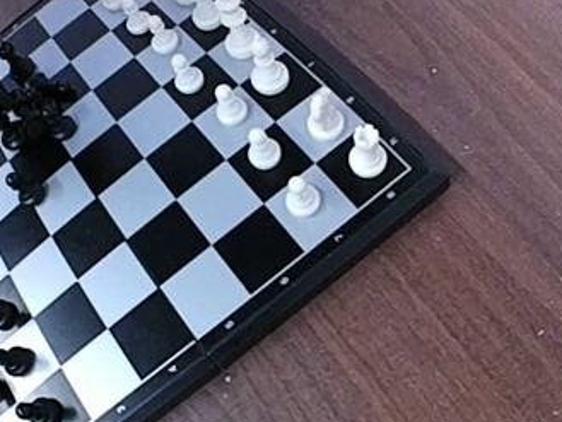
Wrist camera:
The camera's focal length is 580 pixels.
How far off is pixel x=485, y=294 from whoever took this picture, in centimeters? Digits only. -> 25.9
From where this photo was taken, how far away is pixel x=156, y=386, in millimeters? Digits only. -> 252
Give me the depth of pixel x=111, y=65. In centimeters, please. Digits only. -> 32.6
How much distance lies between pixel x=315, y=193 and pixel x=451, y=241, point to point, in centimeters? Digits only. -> 7.0
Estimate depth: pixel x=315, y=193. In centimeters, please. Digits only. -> 26.8
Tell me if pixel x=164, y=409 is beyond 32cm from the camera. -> No
